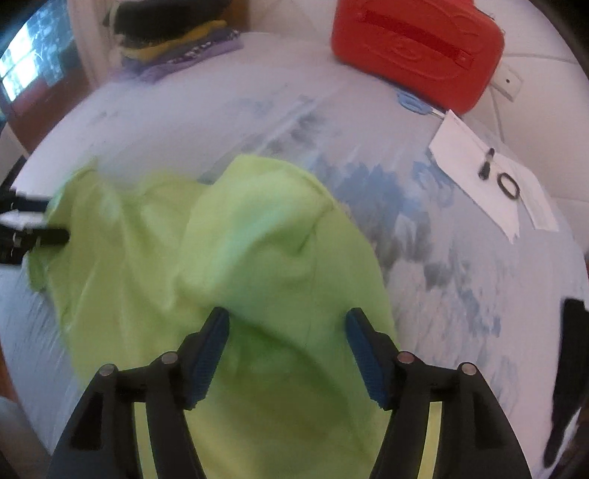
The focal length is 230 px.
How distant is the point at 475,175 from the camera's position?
23.2 cm

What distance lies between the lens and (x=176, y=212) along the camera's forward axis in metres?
0.15

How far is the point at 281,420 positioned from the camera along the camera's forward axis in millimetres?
107

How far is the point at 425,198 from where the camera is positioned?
0.20 metres

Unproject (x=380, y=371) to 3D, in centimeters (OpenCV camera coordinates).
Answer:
(3.1, 4.7, 6.8)

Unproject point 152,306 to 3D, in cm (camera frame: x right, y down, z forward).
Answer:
(-9.1, 4.3, 12.4)

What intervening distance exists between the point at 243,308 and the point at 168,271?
5.9cm

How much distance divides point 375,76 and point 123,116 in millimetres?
456

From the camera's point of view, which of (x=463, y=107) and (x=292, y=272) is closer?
(x=292, y=272)

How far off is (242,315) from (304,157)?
0.524ft

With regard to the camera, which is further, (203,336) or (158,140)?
(158,140)

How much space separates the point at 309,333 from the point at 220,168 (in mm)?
166

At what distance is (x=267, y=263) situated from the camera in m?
0.11

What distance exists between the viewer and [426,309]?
0.502 feet

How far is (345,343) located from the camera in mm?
116

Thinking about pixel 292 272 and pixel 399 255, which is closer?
pixel 292 272

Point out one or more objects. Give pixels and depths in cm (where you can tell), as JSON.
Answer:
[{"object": "small black ring", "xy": [509, 185]}, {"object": "lime-green garment", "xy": [225, 258], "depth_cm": 11.4}, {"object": "pale blue-patterned bedsheet", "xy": [442, 258], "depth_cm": 17.4}]

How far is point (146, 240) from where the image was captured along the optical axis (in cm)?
14.2
